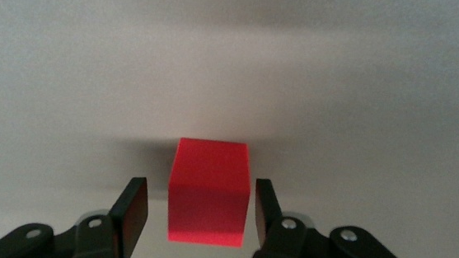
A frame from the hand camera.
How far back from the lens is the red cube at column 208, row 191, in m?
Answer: About 0.129m
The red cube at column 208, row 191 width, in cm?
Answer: About 3.4cm
